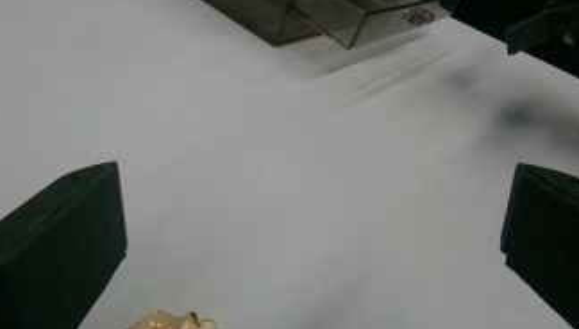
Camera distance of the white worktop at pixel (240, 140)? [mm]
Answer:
243
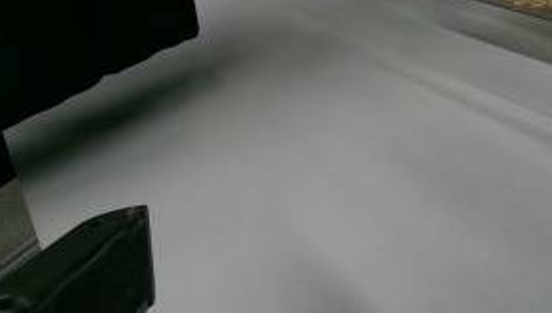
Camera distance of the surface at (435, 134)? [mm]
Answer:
181
